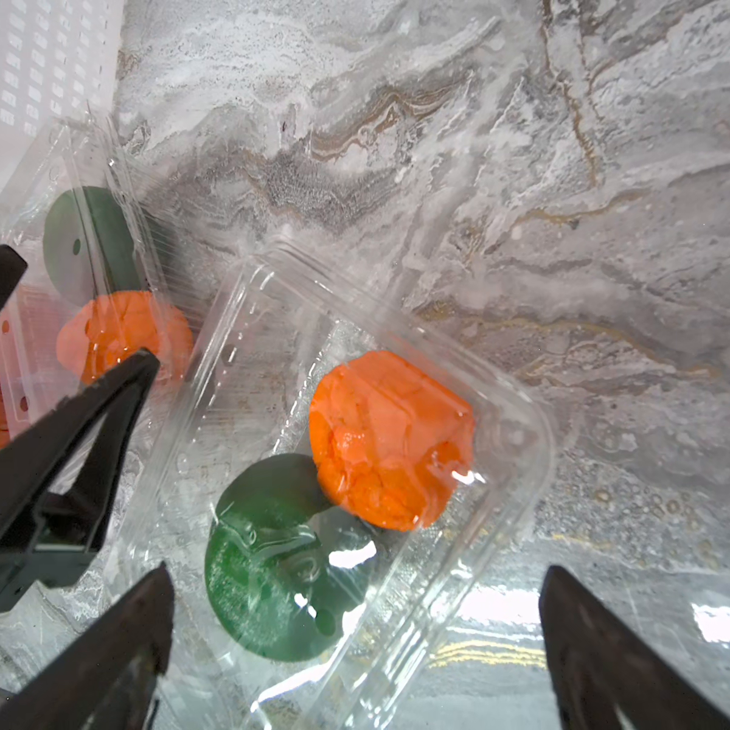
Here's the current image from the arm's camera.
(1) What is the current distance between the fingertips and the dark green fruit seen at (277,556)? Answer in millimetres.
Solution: 57 mm.
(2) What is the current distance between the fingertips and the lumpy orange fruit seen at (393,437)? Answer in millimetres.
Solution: 52 mm.
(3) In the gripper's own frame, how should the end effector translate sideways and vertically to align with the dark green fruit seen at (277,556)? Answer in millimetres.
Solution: Left by 26 mm / down by 35 mm.
